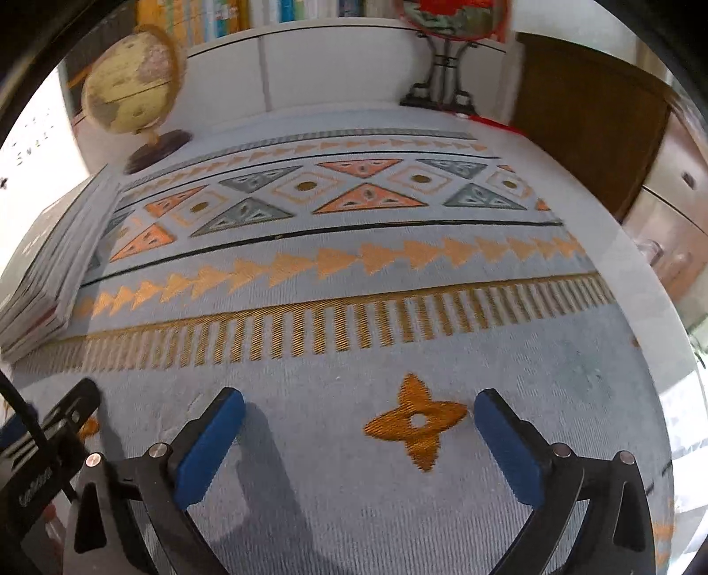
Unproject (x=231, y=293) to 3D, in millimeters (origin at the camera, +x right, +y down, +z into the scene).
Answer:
(-72, -9, 146)

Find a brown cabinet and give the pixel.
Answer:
(588, 111)

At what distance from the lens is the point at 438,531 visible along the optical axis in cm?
7.8

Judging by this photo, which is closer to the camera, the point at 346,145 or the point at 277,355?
the point at 277,355

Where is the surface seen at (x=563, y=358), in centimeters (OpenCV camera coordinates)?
(11.5, 2.7, 11.8)

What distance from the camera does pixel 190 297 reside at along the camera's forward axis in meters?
0.145

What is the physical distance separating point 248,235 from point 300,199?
0.052m

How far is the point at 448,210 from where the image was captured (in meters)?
0.189

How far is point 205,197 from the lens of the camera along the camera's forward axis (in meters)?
0.210

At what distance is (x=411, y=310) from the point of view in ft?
0.451

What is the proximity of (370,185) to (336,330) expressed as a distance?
0.137m

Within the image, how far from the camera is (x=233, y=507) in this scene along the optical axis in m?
0.083

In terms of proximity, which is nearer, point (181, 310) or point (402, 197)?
point (181, 310)

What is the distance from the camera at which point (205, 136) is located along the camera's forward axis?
33.8 centimetres

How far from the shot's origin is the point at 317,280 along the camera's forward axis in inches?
5.89

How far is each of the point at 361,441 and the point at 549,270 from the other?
0.543 ft

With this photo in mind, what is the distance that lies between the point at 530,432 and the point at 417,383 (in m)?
0.056

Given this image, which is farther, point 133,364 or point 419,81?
point 419,81
